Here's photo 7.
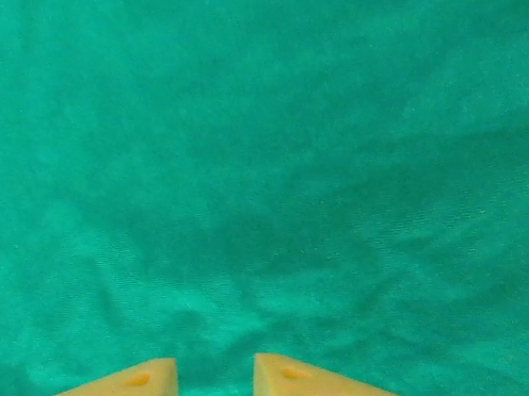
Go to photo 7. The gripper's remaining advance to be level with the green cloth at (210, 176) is 5.9cm.
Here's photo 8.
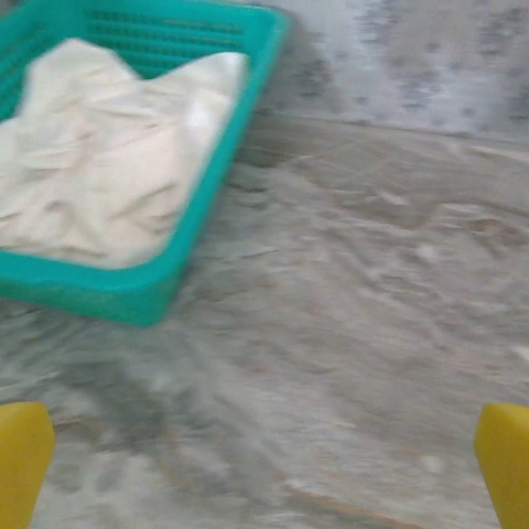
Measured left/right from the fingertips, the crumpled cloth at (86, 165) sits 14.2cm left.
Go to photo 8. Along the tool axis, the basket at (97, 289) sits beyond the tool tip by 11.4cm.
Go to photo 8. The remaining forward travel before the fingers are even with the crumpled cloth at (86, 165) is 27.9cm.
